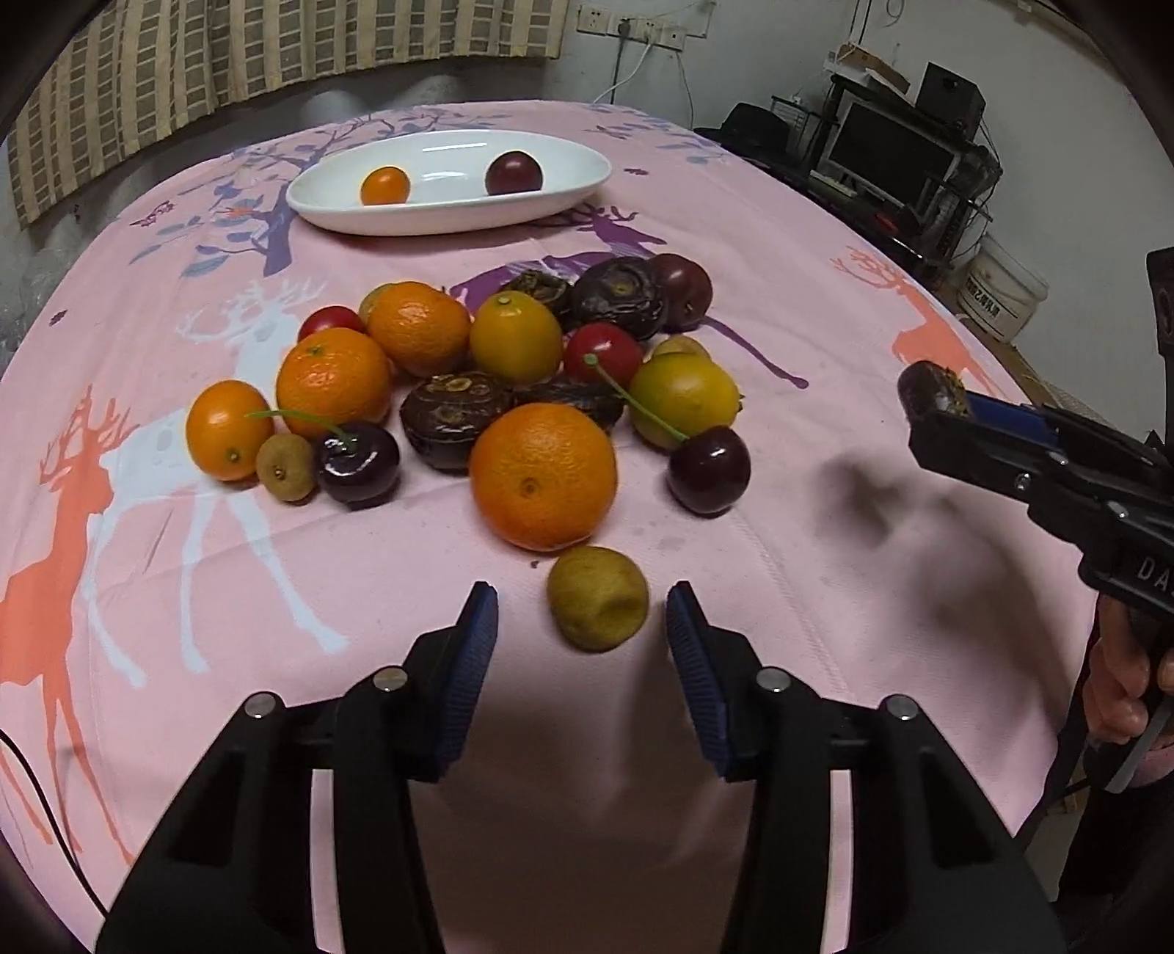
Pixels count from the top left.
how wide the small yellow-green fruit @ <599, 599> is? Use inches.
1.1 inches
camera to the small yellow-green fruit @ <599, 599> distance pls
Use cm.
11.2 centimeters
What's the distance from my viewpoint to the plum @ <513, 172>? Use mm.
254 millimeters
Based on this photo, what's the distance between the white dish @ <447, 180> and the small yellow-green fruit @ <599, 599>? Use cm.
37.2 centimeters
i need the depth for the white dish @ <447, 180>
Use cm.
31.3 centimeters
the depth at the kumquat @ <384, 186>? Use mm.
231 millimeters
